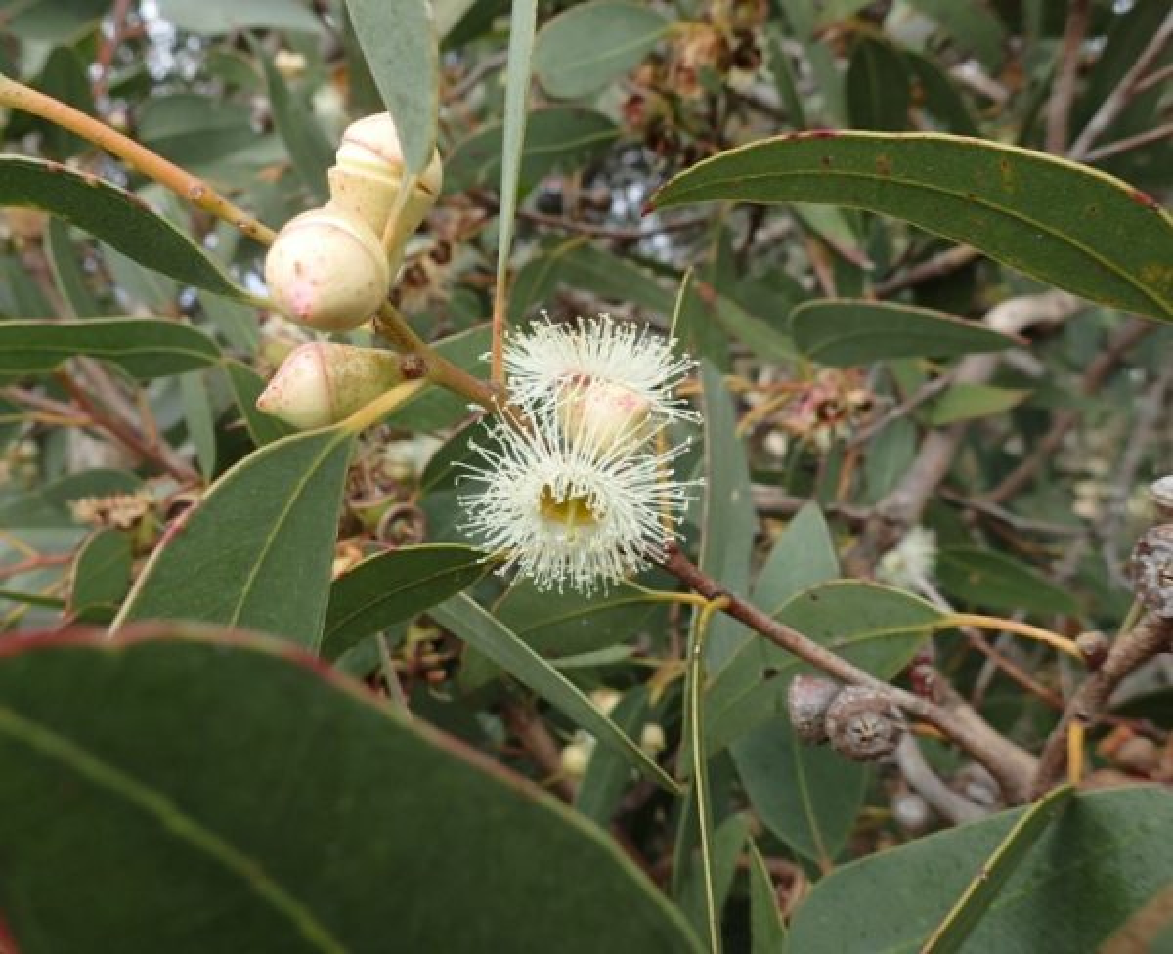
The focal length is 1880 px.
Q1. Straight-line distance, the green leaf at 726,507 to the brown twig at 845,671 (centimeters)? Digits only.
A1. 4.8

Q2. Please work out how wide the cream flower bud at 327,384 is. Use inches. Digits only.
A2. 0.4

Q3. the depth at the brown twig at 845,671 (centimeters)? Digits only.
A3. 26.8

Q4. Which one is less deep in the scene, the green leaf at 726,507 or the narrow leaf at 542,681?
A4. narrow leaf

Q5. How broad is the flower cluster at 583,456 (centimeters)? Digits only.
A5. 3.1

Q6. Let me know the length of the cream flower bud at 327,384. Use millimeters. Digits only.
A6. 18

